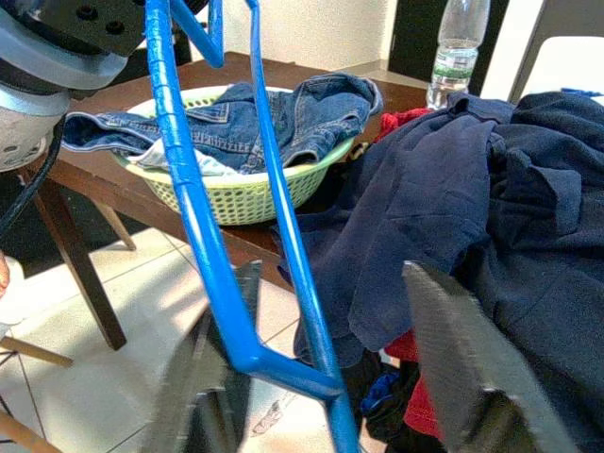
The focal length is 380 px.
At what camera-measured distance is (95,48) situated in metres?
0.17

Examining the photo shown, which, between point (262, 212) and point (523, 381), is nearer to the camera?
point (523, 381)

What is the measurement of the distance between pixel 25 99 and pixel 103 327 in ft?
3.39

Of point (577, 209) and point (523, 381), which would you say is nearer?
point (523, 381)

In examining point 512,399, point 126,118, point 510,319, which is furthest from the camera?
point 126,118

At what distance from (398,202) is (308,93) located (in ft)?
0.70

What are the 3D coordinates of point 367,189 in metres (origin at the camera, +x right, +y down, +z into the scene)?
(0.073, -0.034, 0.418)

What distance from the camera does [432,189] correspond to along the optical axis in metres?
0.34

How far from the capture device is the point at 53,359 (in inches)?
39.72

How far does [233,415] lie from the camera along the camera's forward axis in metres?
0.07

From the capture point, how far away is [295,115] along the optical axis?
0.48 metres

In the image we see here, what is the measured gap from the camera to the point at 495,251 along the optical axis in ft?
1.09

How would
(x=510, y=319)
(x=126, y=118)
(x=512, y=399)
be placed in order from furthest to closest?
(x=126, y=118) → (x=510, y=319) → (x=512, y=399)

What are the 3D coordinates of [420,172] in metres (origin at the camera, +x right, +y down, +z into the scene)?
(0.114, -0.046, 0.363)

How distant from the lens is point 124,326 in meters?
1.19

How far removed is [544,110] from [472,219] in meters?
0.14

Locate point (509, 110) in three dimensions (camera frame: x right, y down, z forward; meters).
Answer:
(0.224, -0.117, 0.408)

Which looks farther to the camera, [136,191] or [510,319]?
[136,191]

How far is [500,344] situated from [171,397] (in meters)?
0.06

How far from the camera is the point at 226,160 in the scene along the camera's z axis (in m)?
0.45

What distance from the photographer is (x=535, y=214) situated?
32.3cm

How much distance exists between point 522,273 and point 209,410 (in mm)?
317

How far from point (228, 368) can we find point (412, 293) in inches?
2.21
